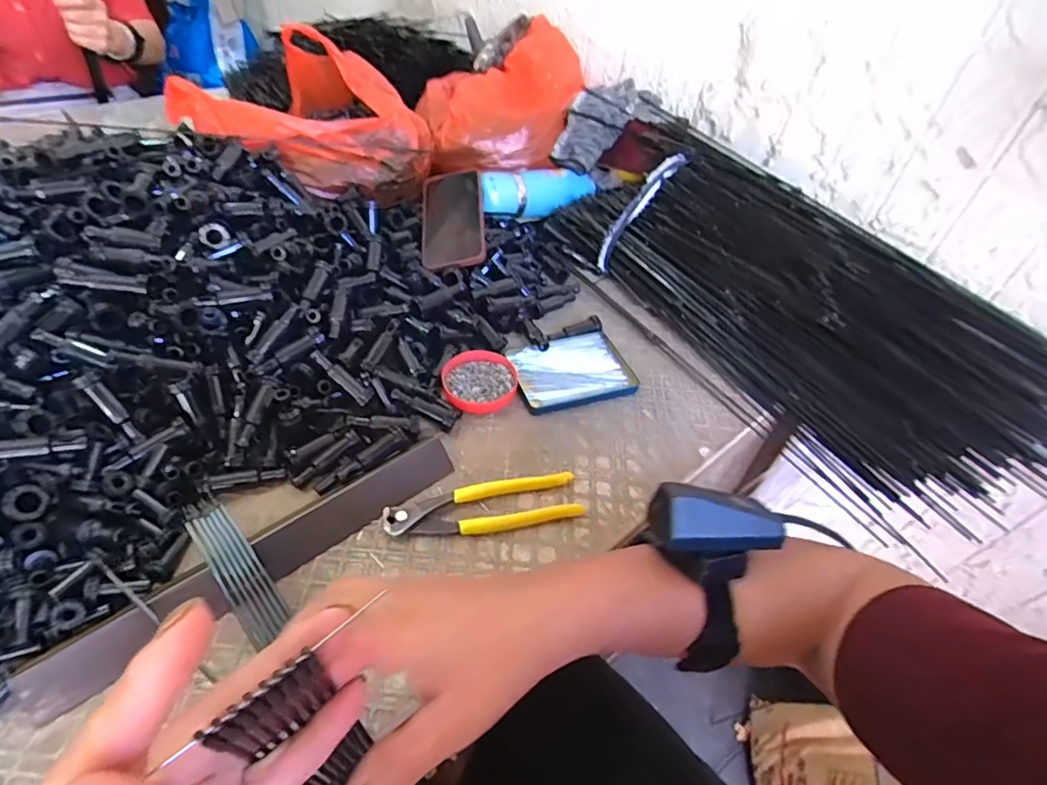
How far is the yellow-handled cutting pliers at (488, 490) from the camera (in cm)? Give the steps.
Edge pixels: (383, 511), (569, 484)
Real size across the line of sight ≈ 16.0 cm
Size in the image = √((569 - 383)² + (511 - 484)²) = 188 px
Focal length ≈ 540 px
Depth = focal length · real size / size in the image = 540 · 16.0 / 188 = 46.0 cm
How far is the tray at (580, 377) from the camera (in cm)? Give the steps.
Edge pixels: (520, 389), (628, 366)
Real size across the line of sight ≈ 12.2 cm
Size in the image = √((628 - 520)² + (389 - 366)²) = 110 px
Depth = focal length · real size / size in the image = 540 · 12.2 / 110 = 59.9 cm
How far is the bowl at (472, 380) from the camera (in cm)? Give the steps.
Edge pixels: (441, 382), (518, 382)
Real size across the line of sight ≈ 8.0 cm
Size in the image = 518 - 441 = 77 px
Depth = focal length · real size / size in the image = 540 · 8.0 / 77 = 56.1 cm
